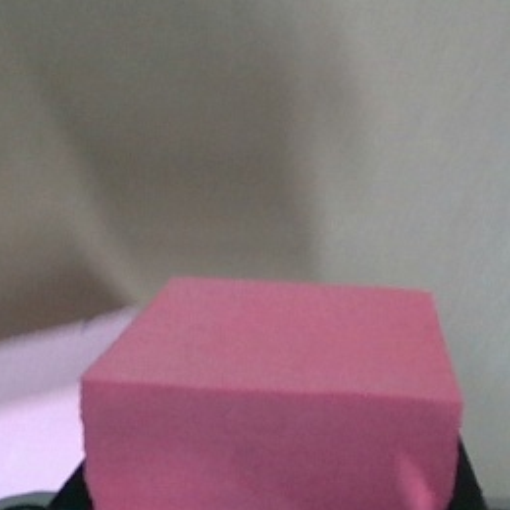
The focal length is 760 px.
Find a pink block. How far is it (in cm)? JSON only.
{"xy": [271, 420], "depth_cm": 11.8}
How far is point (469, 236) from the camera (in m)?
0.267
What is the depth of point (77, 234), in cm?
27.0
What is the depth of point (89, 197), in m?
0.267
